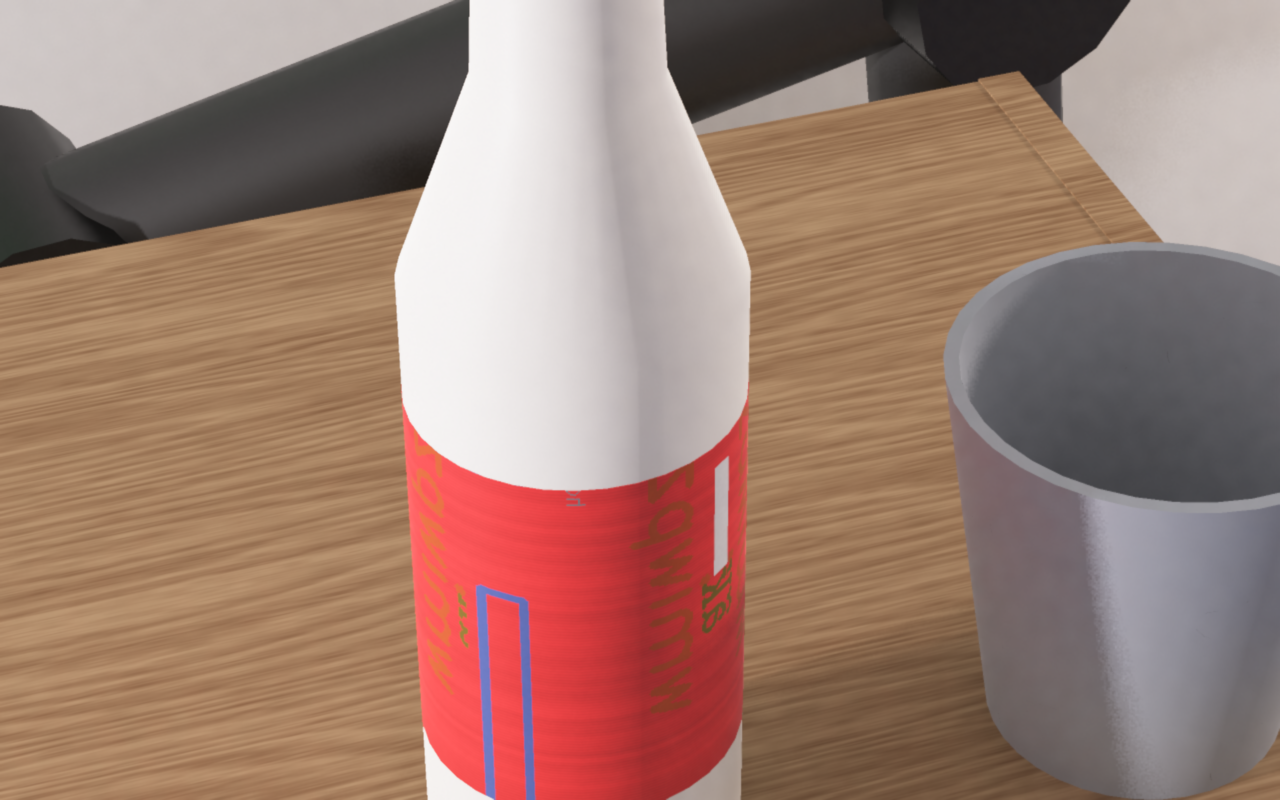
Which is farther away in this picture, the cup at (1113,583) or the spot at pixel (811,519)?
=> the spot at pixel (811,519)
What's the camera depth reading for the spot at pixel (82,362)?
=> 75 cm
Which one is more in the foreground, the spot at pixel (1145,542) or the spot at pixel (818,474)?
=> the spot at pixel (1145,542)
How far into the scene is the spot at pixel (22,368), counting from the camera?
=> 75 cm
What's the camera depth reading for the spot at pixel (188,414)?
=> 74 cm
